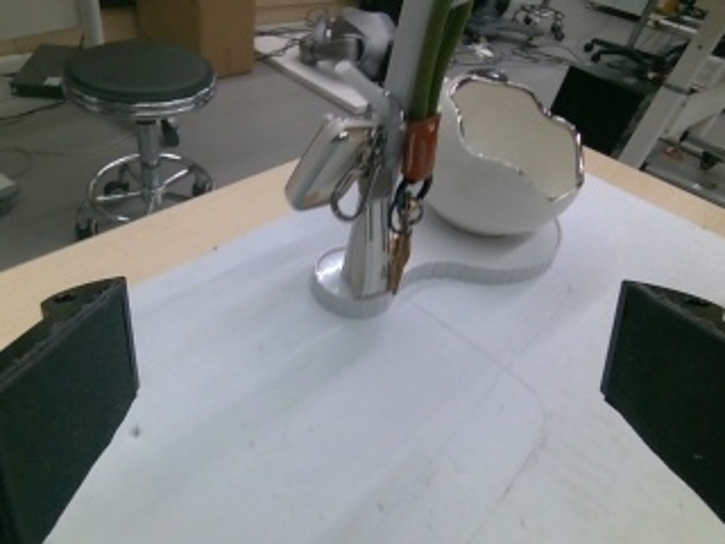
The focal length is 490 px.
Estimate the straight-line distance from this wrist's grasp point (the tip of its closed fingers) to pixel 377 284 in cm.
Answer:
20.7

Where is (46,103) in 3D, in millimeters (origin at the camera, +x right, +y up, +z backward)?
(-1141, 611, -1662)

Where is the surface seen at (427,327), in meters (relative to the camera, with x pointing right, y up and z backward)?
(0.042, -0.037, -0.332)

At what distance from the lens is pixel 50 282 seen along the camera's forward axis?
316mm

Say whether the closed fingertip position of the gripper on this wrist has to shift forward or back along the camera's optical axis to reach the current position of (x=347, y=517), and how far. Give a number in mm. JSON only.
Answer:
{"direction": "forward", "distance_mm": 117}

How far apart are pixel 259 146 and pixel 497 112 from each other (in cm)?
140.8

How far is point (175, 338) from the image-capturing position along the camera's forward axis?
284 millimetres

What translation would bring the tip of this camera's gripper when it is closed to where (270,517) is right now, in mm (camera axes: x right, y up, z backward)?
(-42, -107, -109)

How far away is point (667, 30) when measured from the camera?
3.698 metres

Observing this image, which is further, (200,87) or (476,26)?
(476,26)

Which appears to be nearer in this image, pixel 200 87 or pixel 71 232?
pixel 200 87

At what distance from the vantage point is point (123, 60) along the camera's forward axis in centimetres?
100.4

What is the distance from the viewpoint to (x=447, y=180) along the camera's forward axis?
1.165 feet

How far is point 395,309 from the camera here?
1.114ft

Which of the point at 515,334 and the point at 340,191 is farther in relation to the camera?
the point at 515,334

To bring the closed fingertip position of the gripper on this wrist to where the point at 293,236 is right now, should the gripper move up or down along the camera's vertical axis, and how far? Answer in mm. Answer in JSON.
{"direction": "up", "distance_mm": 33}

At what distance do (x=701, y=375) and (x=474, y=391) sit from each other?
23.0cm

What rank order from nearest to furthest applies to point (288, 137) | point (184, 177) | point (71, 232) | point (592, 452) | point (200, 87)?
1. point (592, 452)
2. point (200, 87)
3. point (71, 232)
4. point (184, 177)
5. point (288, 137)

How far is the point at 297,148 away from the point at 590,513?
162.2 centimetres

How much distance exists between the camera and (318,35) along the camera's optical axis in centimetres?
227.8

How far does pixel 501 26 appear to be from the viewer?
3.266m

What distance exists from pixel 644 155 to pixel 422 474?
1.966 metres

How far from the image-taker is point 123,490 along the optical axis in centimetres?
21.5

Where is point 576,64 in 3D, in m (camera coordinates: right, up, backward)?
(0.823, 0.802, -1.967)

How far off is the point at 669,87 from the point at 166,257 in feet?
6.288

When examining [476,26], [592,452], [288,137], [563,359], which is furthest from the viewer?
[476,26]

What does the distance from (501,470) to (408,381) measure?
6.7cm
